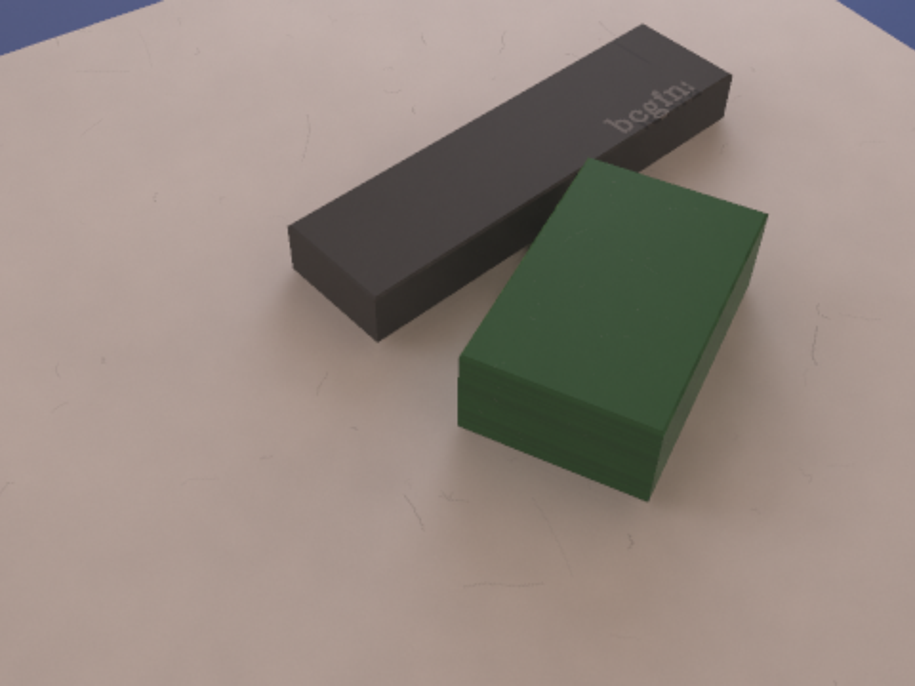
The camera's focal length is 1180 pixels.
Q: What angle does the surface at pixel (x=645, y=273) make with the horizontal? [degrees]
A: 0°
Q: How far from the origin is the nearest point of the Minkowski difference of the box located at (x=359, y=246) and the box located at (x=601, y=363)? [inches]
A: 0.2 inches
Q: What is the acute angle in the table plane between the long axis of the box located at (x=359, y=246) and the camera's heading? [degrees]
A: 47°
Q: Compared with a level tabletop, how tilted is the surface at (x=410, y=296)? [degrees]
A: 90°
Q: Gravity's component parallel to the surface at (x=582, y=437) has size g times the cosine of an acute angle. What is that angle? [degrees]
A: 0°
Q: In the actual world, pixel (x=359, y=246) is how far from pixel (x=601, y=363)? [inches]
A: 3.4 inches
